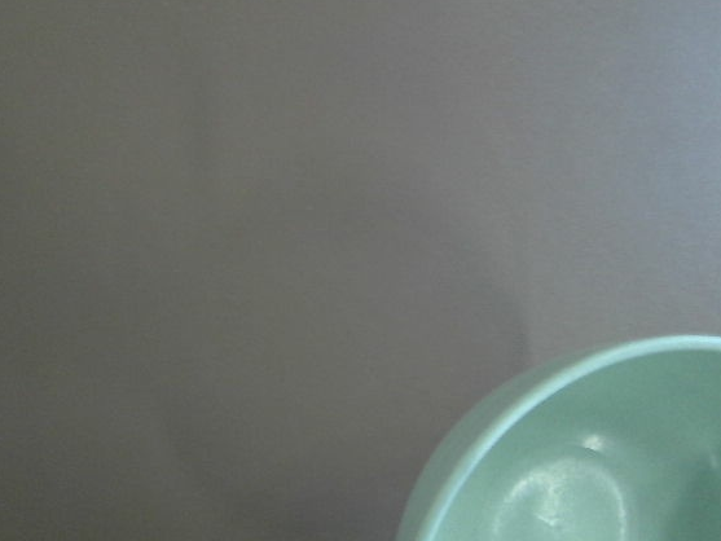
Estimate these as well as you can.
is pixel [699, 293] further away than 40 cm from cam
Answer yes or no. no
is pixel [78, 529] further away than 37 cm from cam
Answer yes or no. no
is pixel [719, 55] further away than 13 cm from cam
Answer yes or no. yes
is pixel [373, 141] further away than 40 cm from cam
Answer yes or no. no
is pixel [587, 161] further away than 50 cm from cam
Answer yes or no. no
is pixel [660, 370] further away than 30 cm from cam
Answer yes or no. no
